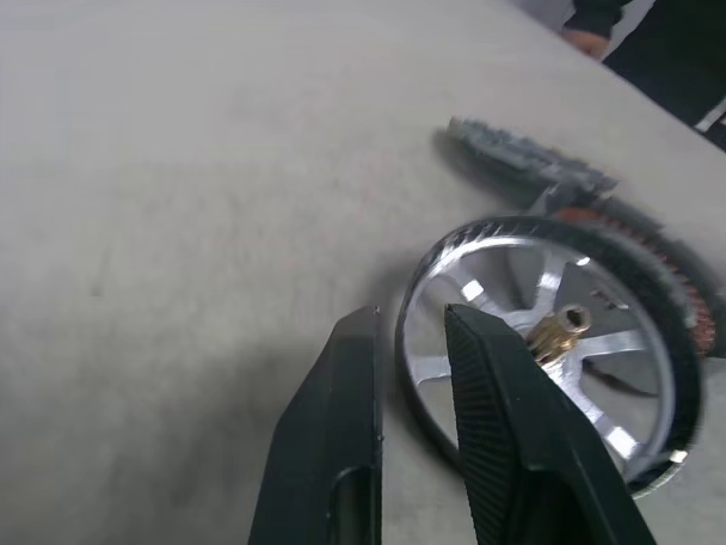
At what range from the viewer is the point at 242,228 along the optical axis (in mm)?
148

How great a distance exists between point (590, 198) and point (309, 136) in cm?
12.7

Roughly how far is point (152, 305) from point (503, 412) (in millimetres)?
93

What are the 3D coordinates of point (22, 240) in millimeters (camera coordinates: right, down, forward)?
(-88, -8, 120)

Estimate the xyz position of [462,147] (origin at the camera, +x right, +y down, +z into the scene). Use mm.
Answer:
(50, -62, 234)

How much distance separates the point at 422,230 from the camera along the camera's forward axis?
0.570 feet

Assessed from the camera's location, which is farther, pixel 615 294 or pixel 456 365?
pixel 615 294

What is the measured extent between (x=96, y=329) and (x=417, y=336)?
85mm

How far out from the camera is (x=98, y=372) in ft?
0.340

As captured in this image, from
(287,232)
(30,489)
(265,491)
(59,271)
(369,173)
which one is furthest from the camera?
(369,173)

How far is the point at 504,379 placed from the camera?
0.069 m

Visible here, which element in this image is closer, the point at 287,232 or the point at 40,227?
the point at 40,227

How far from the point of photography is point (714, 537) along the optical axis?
0.421ft

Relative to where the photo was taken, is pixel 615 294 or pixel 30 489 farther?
pixel 615 294

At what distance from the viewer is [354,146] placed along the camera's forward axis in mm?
204

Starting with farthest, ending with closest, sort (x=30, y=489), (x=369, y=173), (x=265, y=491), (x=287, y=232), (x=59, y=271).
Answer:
(x=369, y=173)
(x=287, y=232)
(x=59, y=271)
(x=30, y=489)
(x=265, y=491)

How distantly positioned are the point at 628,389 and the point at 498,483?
0.096m

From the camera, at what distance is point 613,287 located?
15.8 cm

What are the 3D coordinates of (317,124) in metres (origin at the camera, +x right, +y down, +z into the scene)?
(-0.020, -0.065, 0.206)

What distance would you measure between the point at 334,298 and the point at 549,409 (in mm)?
84

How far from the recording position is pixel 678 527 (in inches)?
4.93

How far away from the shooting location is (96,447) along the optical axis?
0.093 metres

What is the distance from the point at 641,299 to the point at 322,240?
4.21 inches
